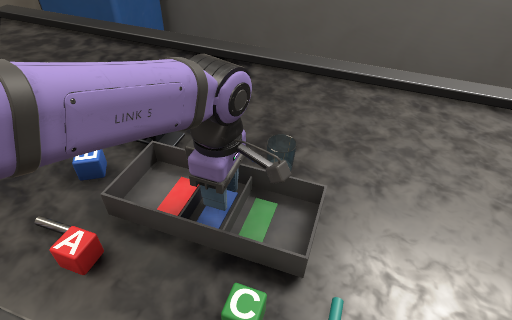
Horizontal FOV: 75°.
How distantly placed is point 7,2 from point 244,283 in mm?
3758

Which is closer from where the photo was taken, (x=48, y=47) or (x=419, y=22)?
(x=48, y=47)

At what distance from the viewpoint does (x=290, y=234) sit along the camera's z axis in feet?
1.78

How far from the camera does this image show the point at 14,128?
0.697 feet

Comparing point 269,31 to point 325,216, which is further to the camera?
point 269,31

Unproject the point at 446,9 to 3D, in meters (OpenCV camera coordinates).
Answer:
(1.262, -0.997, 2.209)

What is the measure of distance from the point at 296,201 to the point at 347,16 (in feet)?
7.35

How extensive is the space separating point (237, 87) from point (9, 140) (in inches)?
9.28

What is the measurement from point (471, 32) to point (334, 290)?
2449mm

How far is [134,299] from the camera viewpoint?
1.502 feet

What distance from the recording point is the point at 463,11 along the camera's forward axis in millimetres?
2184

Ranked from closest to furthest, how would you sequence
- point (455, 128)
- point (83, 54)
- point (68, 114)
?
point (68, 114)
point (455, 128)
point (83, 54)

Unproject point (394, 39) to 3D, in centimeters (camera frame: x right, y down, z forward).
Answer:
(100.9, -87.8, 242.9)

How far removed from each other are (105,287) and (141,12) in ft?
8.28

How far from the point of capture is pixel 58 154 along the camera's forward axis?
24.9cm

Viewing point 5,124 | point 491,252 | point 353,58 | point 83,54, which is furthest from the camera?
point 353,58

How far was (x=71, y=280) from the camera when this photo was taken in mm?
476

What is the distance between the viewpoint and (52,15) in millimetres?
1202

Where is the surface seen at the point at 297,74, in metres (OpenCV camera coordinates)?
(0.121, -0.250, 0.975)

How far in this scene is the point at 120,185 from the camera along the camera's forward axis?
0.57 metres

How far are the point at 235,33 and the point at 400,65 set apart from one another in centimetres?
134.7

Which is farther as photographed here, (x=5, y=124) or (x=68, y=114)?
(x=68, y=114)

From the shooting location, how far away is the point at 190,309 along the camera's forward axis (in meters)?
0.45
